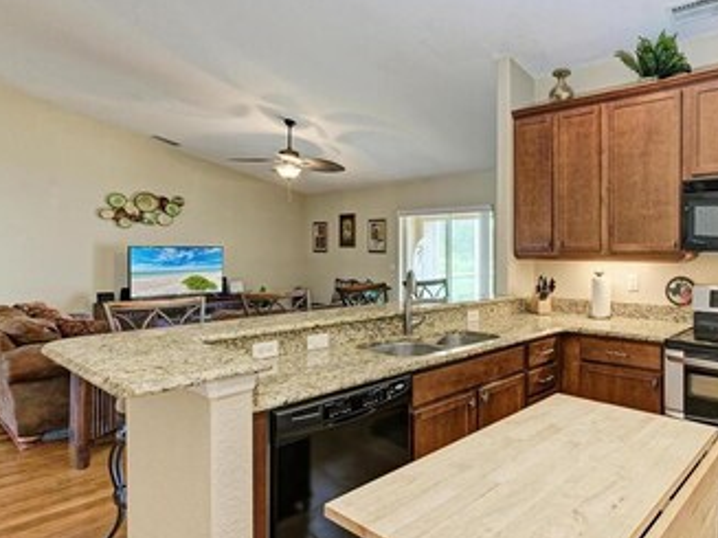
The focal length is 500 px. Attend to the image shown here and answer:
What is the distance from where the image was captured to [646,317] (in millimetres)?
3223

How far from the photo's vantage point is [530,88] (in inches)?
154

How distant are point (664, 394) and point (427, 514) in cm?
222

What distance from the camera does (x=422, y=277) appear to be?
831cm

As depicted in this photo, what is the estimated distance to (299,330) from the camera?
251 cm

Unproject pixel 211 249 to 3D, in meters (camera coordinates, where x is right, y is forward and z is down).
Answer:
(-2.23, 9.29, -0.36)

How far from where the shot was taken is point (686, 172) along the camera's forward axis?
8.85ft

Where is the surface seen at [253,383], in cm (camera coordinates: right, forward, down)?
(-30, 178, 36)

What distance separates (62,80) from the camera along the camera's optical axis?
6959 mm

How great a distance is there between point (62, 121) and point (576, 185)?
25.2 feet

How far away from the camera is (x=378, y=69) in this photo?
14.1ft

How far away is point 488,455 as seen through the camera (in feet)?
4.29

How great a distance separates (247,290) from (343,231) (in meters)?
2.04

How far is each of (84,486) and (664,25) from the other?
477cm

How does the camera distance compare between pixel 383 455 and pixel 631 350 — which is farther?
pixel 631 350

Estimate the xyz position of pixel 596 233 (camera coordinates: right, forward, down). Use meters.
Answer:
(1.66, 3.18, -0.24)

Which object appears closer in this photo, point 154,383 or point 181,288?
point 154,383

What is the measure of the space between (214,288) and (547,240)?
22.1ft

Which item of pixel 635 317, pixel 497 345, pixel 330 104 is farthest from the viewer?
pixel 330 104

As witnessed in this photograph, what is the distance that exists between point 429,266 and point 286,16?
502cm

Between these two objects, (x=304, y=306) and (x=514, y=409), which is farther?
(x=304, y=306)

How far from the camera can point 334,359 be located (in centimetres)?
247

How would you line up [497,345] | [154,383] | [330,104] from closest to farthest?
[154,383] < [497,345] < [330,104]
